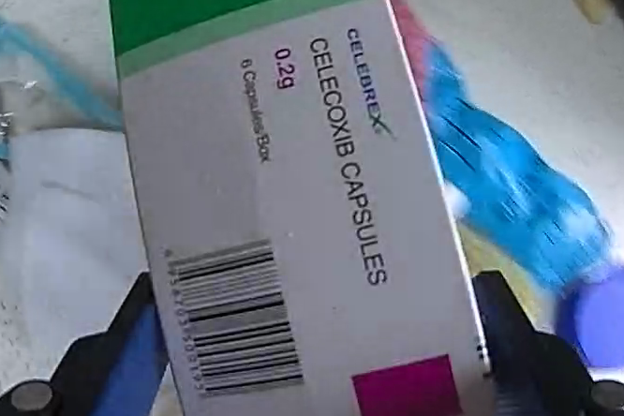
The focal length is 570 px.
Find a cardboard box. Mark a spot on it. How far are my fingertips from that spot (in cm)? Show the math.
Where the fingertips would meet: at (328, 293), depth ≈ 12.9 cm
Cardboard box: at (315, 301), depth ≈ 9.7 cm
Forward = object depth − fingertip depth = 9.7 − 12.9 = -3.2 cm
Right of the fingertips ≈ -0.3 cm
Down from the fingertips ≈ -0.8 cm
Distance = √(forward² + right² + down²) = √((-3.2)² + (-0.3)² + (-0.8)²) = 3.3 cm
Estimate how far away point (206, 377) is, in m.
0.097
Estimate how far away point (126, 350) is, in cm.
8.9
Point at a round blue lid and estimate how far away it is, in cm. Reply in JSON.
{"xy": [606, 314], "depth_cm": 21.7}
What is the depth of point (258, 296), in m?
0.099
